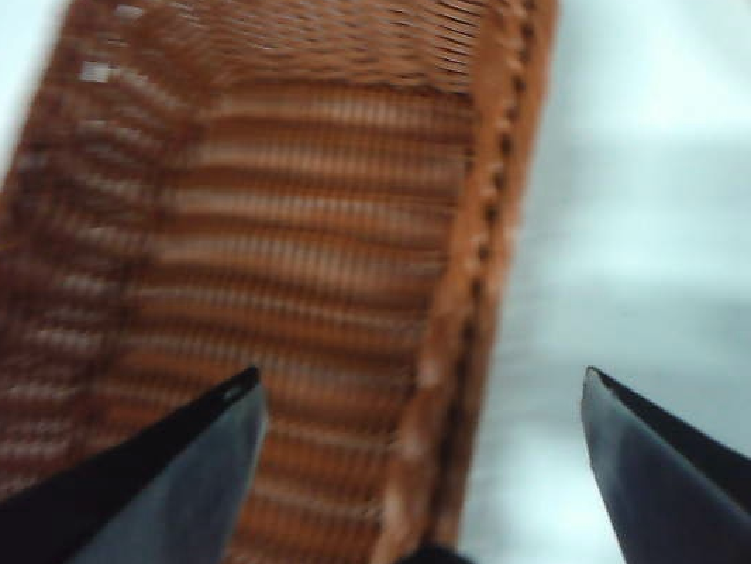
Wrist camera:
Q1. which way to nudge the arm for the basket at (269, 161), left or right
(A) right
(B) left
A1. (B) left

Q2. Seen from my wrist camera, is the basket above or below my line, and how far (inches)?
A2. Up: 0.5 inches.

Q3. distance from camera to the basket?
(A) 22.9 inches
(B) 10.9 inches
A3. (B) 10.9 inches

